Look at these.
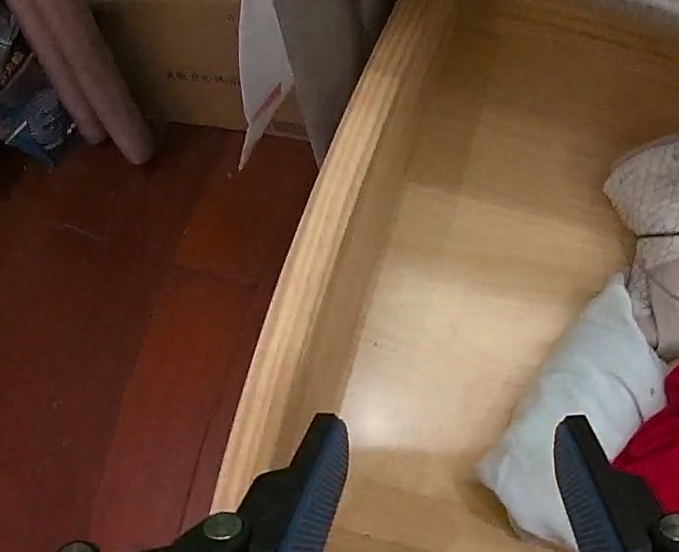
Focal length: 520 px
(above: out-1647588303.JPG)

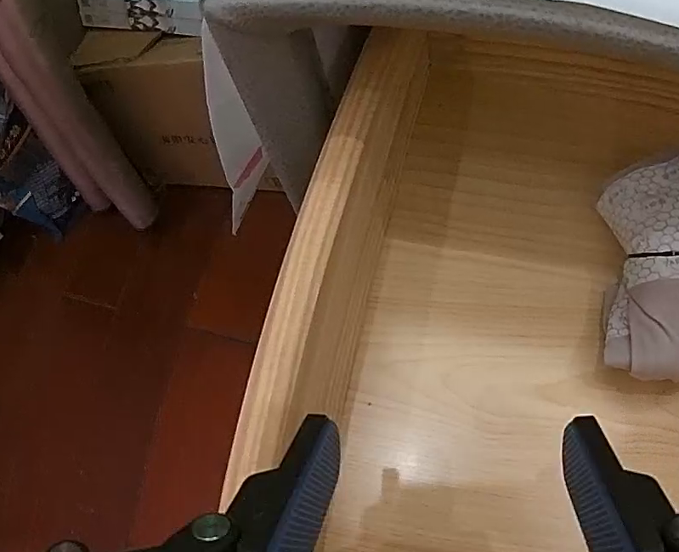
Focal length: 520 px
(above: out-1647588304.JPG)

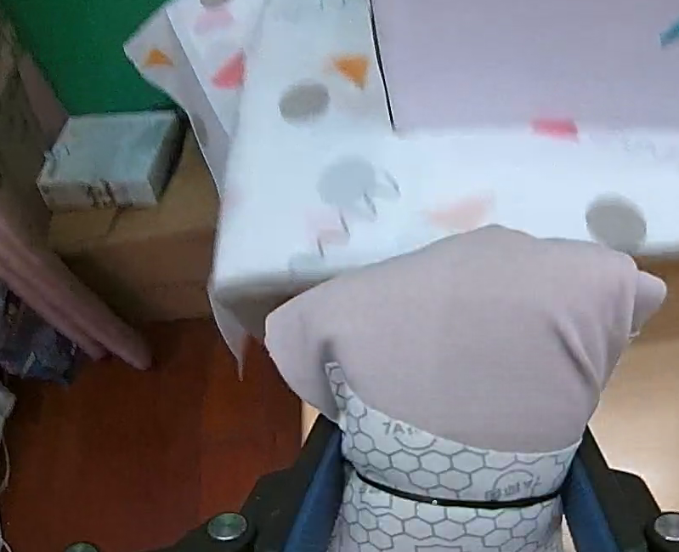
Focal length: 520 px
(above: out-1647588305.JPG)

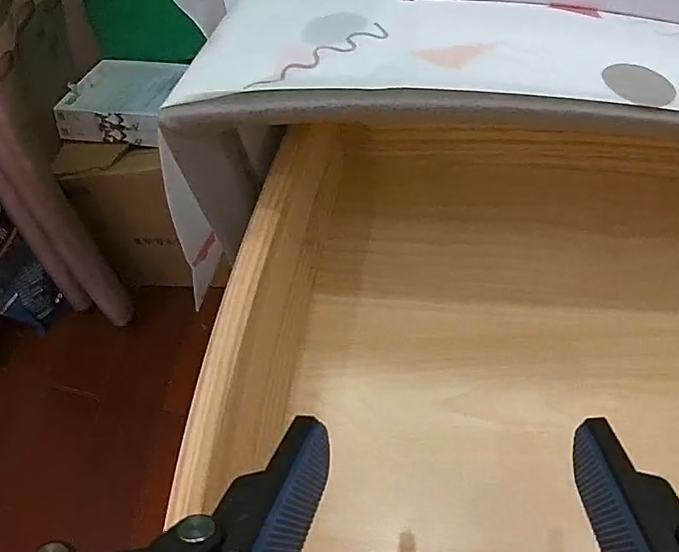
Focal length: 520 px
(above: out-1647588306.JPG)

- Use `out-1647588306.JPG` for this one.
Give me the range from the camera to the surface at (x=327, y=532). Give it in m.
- 0.22 m
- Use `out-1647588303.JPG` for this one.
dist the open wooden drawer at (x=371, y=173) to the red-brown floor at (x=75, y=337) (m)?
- 0.55 m
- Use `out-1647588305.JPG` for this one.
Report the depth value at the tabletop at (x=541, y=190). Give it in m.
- 0.24 m
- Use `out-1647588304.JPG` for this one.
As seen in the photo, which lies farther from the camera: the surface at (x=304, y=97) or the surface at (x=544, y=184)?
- the surface at (x=544, y=184)
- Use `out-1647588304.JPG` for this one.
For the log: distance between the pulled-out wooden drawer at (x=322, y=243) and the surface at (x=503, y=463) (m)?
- 0.11 m
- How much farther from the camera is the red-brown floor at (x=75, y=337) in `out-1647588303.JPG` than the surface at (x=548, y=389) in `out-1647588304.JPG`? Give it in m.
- 0.39 m
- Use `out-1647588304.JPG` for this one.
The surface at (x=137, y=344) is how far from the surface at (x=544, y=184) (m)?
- 0.52 m
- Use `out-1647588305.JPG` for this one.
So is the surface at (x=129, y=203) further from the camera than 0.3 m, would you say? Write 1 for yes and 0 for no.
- 1
